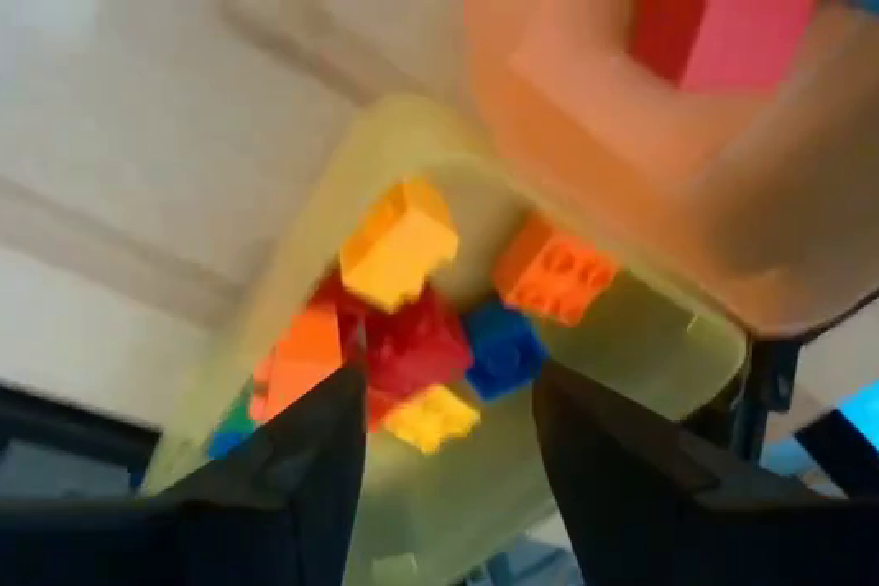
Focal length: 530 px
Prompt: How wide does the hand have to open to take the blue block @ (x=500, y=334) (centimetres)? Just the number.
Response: 2.5

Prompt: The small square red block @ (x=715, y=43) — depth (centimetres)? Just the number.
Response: 14.1

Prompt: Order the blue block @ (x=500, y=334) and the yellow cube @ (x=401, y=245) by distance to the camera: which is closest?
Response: yellow cube

